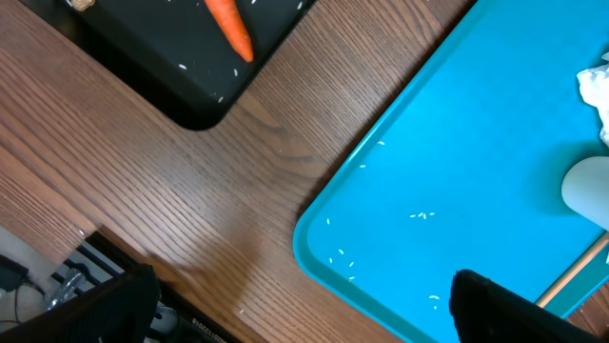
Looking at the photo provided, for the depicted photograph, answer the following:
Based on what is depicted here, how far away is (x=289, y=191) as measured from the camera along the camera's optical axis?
0.989 ft

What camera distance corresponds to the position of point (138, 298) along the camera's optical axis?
8.5 cm

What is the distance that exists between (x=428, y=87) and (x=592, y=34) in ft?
0.489

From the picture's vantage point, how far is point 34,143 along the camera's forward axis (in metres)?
0.281

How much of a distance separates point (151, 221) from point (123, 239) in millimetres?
36

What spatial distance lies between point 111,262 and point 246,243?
0.129 metres

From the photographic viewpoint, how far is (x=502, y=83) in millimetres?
278

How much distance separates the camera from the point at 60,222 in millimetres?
301

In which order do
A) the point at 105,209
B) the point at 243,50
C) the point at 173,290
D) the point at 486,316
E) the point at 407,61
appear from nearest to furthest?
the point at 486,316, the point at 243,50, the point at 407,61, the point at 105,209, the point at 173,290

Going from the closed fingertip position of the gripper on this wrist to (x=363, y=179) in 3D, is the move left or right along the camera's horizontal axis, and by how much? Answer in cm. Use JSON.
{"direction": "right", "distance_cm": 5.7}

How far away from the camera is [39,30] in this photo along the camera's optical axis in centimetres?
25.7

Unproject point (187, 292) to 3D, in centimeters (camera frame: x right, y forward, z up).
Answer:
(-12.5, 32.6, -12.8)

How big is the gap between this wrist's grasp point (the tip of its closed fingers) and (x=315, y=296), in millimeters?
259

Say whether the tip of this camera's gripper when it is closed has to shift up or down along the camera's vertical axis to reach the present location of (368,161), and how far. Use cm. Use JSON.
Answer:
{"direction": "up", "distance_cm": 4.4}

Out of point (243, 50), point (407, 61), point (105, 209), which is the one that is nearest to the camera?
point (243, 50)

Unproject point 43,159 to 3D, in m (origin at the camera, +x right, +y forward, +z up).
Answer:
(-0.244, 0.285, 0.012)

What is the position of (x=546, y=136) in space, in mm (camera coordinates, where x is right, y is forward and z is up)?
(230, 292, 34)

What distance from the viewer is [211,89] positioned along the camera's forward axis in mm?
271

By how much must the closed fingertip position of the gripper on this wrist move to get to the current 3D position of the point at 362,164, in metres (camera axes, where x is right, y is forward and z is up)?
(0.054, 0.197, 0.041)

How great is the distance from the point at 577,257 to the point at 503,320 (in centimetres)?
35.8

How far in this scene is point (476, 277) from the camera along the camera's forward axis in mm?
85

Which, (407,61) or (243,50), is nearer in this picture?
(243,50)

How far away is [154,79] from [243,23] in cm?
9.1

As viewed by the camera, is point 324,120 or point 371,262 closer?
point 324,120

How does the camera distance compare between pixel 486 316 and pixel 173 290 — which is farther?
pixel 173 290

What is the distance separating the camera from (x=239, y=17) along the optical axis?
9.56 inches

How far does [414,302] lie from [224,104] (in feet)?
0.930
